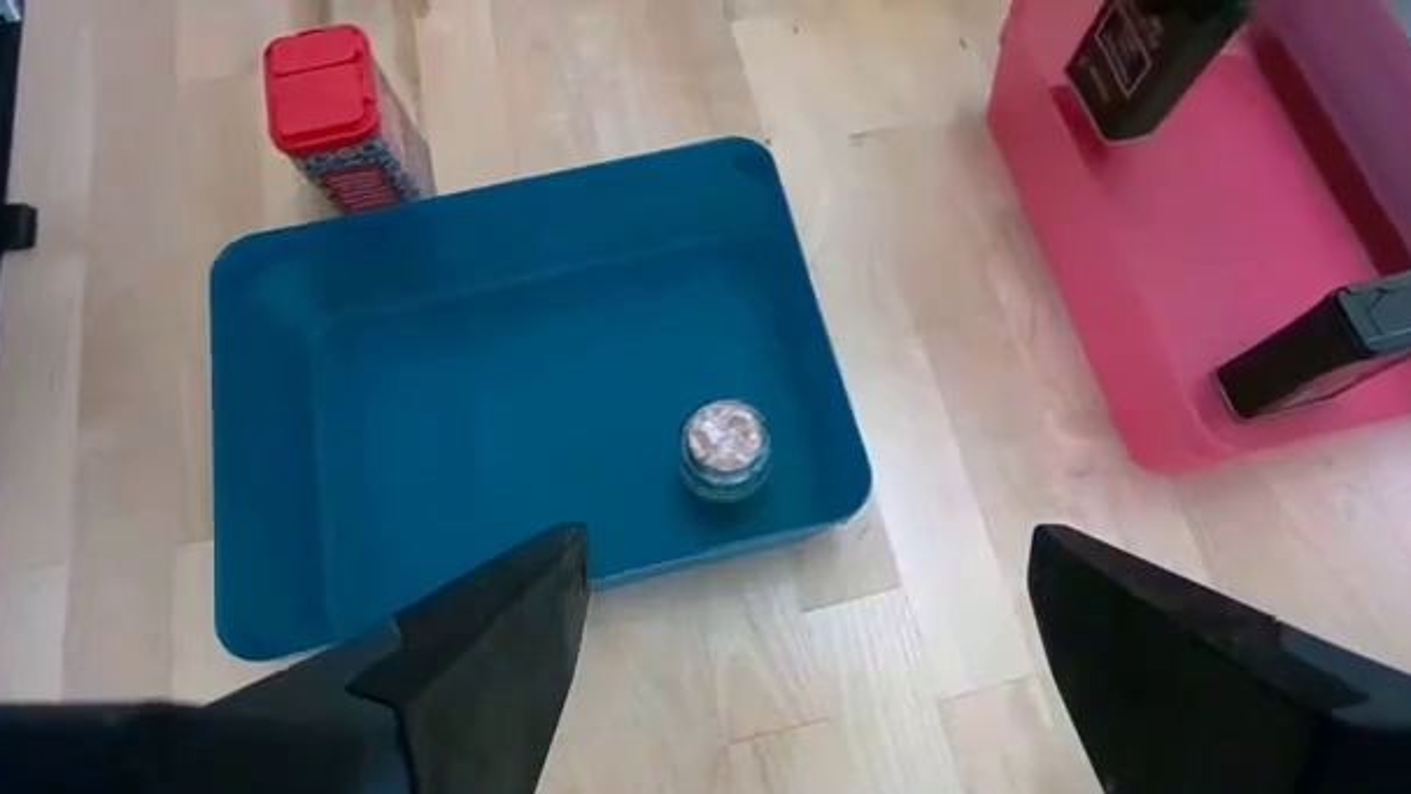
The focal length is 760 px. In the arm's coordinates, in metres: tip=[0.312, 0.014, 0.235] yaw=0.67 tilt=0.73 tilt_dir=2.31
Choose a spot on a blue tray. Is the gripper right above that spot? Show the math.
Blue tray: pixel (480, 338)
Where the gripper would land: (795, 663)
Offset right in the image: about -0.158 m
Offset up in the image: about 0.157 m
Image right, in the arm's axes = (cos(yaw), sin(yaw)) = (cos(0.67), sin(0.67)) = (0.784, 0.621)
Image up, in the arm's axes = (-sin(yaw), cos(yaw)) = (-0.621, 0.784)
Move = offset right * image right + offset up * image up = -0.158 * (0.784, 0.621) + 0.157 * (-0.621, 0.784) = (-0.221, 0.025) m
New position = tip + move = (0.312, 0.014) + (-0.221, 0.025) = (0.091, 0.039) m
Length of the move = sqrt((-0.221)^2 + 0.025^2) = 0.222 m
Lined up (within 0.02 m)? 0.222 >= 0.02, so no
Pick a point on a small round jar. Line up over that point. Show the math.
Small round jar: pixel (727, 443)
Where the gripper would land: (795, 663)
Offset right in the image: about -0.026 m
Offset up in the image: about 0.081 m
Image right, in the arm's axes = (cos(yaw), sin(yaw)) = (cos(0.67), sin(0.67)) = (0.784, 0.621)
Image up, in the arm's axes = (-sin(yaw), cos(yaw)) = (-0.621, 0.784)
Move = offset right * image right + offset up * image up = -0.026 * (0.784, 0.621) + 0.081 * (-0.621, 0.784) = (-0.071, 0.047) m
New position = tip + move = (0.312, 0.014) + (-0.071, 0.047) = (0.241, 0.061) m
Length of the move = sqrt((-0.071)^2 + 0.047^2) = 0.085 m
Lined up before the move (within 0.02 m)? 0.085 >= 0.02, so no
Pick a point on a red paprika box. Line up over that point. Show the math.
Red paprika box: pixel (345, 131)
Where the gripper would land: (795, 663)
Offset right in the image: about -0.198 m
Offset up in the image: about 0.219 m
Image right, in the arm's axes = (cos(yaw), sin(yaw)) = (cos(0.67), sin(0.67)) = (0.784, 0.621)
Image up, in the arm's axes = (-sin(yaw), cos(yaw)) = (-0.621, 0.784)
Move = offset right * image right + offset up * image up = -0.198 * (0.784, 0.621) + 0.219 * (-0.621, 0.784) = (-0.291, 0.049) m
New position = tip + move = (0.312, 0.014) + (-0.291, 0.049) = (0.021, 0.063) m
Length of the move = sqrt((-0.291)^2 + 0.049^2) = 0.295 m
Lined up before the move (within 0.02 m)? 0.295 >= 0.02, so no
